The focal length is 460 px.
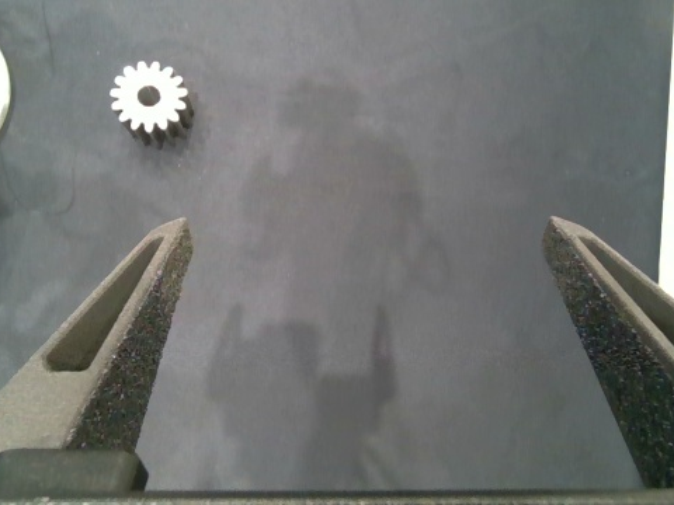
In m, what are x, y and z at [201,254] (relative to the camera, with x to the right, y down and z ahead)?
(-0.097, 0.002, 0.323)

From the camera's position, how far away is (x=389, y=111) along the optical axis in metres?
0.358

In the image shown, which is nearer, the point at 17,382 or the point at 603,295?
the point at 17,382

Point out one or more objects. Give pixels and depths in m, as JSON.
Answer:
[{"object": "smaller gear", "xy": [148, 98], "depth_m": 0.312}]

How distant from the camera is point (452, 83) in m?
0.369

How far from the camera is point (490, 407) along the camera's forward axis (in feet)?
1.109

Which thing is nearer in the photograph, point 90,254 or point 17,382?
point 17,382

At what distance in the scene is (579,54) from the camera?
1.280ft

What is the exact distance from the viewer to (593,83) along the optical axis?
0.388 m

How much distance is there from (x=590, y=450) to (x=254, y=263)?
0.287 meters

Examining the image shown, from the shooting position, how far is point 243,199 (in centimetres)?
33.3

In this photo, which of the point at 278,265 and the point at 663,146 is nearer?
the point at 278,265

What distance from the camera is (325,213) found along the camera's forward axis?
340mm

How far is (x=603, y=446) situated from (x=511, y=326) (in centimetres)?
11.3

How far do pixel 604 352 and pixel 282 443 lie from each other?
0.261m

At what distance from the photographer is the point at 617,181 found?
1.243ft

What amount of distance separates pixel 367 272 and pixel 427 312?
5.4 centimetres

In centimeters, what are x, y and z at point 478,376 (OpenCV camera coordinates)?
(10.4, 9.2, 34.0)
